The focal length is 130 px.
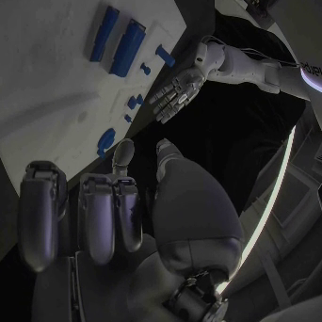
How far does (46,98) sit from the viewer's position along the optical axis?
0.09 metres

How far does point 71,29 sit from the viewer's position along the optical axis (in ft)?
0.24

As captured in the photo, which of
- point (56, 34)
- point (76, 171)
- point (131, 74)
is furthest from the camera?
point (76, 171)

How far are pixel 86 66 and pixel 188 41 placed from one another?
1.221ft

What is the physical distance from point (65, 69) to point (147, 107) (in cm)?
40.6

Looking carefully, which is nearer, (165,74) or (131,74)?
(131,74)

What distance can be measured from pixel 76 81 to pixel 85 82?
0.050 feet

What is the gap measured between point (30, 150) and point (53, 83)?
0.233ft

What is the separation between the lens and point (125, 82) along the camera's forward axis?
0.22 meters

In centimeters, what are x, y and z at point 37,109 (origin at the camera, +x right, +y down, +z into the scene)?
(-12.8, -4.5, 8.8)

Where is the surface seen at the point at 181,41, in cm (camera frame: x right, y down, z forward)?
(7.2, -27.6, 30.8)

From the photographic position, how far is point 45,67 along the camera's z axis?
0.237 ft

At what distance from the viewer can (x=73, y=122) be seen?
15.4cm

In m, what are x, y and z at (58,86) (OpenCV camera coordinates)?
(-0.109, -0.067, 0.100)

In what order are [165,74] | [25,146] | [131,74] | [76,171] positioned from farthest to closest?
[165,74], [76,171], [131,74], [25,146]

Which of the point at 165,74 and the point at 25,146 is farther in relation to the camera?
the point at 165,74

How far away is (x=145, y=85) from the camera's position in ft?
1.00

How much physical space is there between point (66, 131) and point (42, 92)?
0.07 meters

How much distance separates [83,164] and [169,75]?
39.8 centimetres

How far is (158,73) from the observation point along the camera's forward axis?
32.6cm

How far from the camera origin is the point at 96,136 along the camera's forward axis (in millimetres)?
266

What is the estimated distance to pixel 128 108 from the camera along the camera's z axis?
0.32 m

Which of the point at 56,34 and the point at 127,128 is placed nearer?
the point at 56,34
